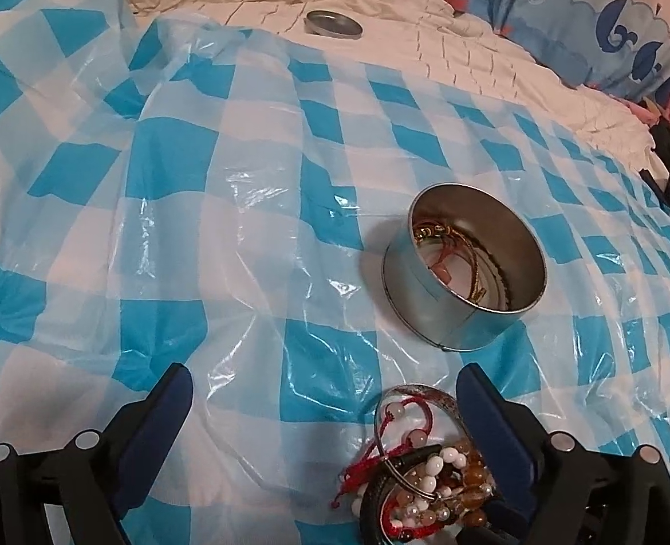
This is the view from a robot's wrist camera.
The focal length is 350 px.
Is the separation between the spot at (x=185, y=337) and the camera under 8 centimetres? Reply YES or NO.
NO
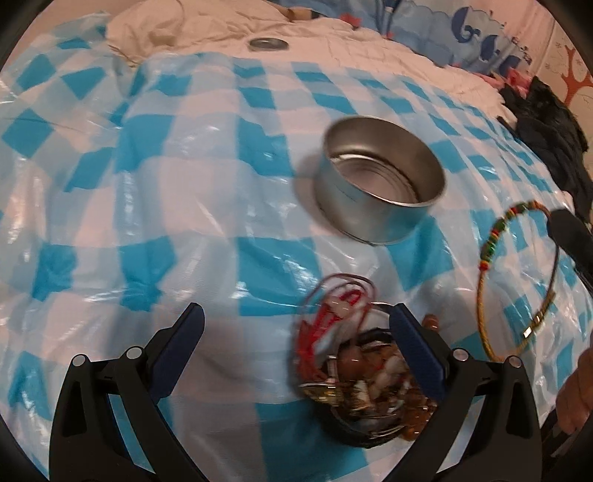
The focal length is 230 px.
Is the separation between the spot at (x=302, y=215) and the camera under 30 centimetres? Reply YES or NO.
YES
